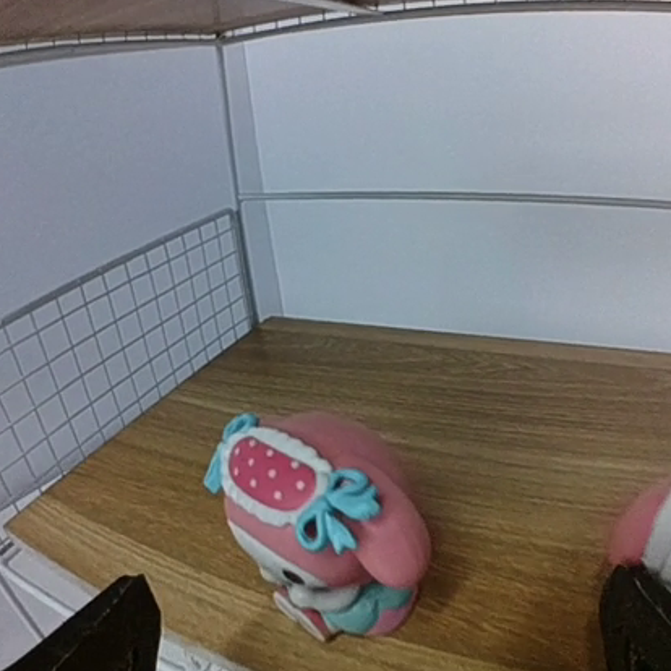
With 2.6 centimetres more along my pointing direction, would I still be short of the pink-and-white round-headed plastic figurine near (x=318, y=504)?
no
How much should the hand move up or down, in its own frame, to line up with the pink-and-white round-headed plastic figurine near (x=318, y=504)? (Unit: cm)
Roughly 1.6 centimetres up.
Identify whether the pink-and-white round-headed plastic figurine near (x=318, y=504) is left or right of the gripper in the image.
That's left.
